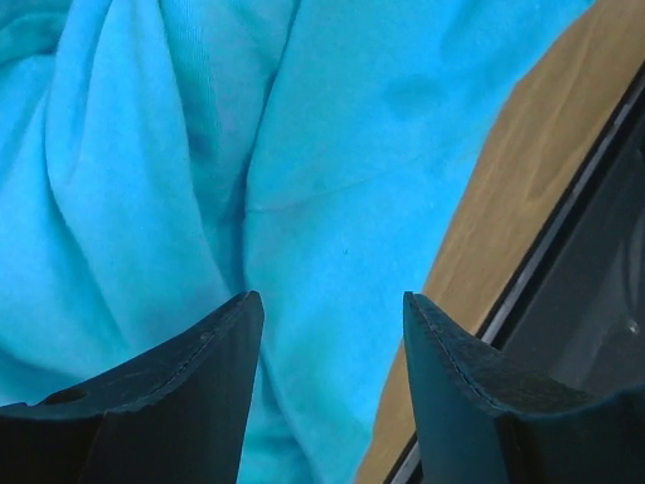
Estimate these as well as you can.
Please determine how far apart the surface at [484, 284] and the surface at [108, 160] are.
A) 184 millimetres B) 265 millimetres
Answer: A
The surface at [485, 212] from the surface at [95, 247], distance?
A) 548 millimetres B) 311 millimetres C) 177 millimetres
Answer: C
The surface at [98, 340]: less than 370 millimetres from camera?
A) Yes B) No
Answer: A
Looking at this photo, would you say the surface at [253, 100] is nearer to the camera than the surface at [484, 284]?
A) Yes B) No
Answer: A
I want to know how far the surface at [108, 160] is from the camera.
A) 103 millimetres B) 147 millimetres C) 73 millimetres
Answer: B
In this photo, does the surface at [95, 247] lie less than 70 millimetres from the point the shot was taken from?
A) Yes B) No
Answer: B
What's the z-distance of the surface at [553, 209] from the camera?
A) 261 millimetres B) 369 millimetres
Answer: A
